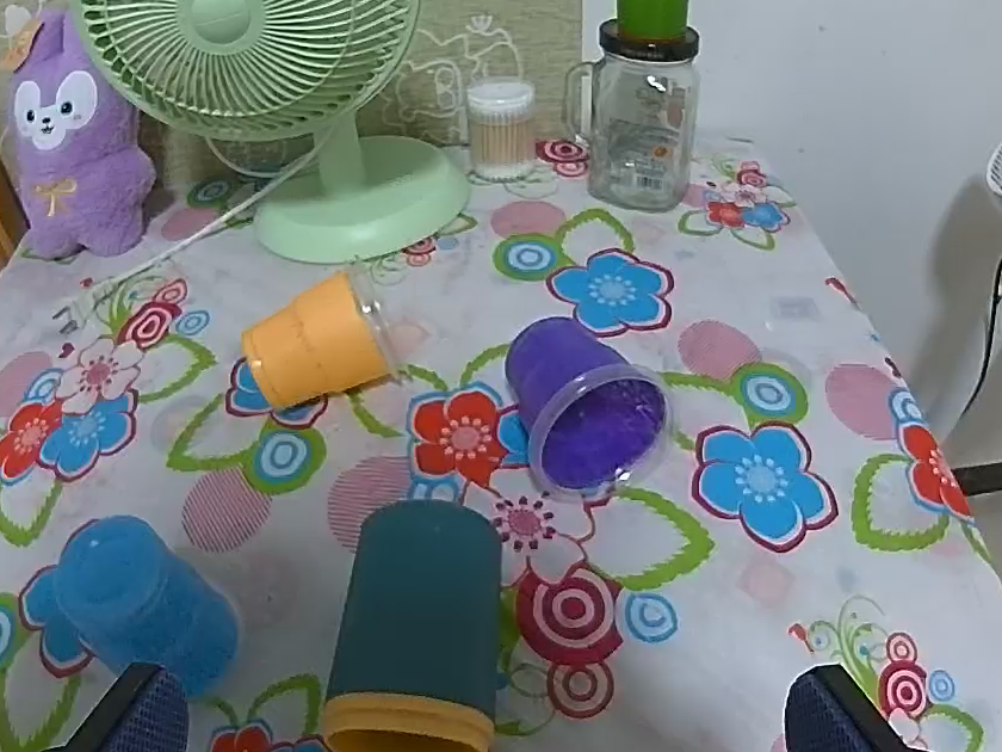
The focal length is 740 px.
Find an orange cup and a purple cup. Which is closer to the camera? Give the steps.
Orange cup: pixel (321, 344), depth ≈ 39.3 cm
Purple cup: pixel (586, 376), depth ≈ 33.1 cm
Compare the depths: 33.1 < 39.3
Closer: purple cup
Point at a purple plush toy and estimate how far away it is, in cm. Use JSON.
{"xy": [82, 166], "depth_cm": 50.7}
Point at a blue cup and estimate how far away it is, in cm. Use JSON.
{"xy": [135, 603], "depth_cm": 26.5}
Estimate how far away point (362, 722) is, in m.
0.255
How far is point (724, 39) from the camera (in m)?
0.562
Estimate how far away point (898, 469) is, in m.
0.376
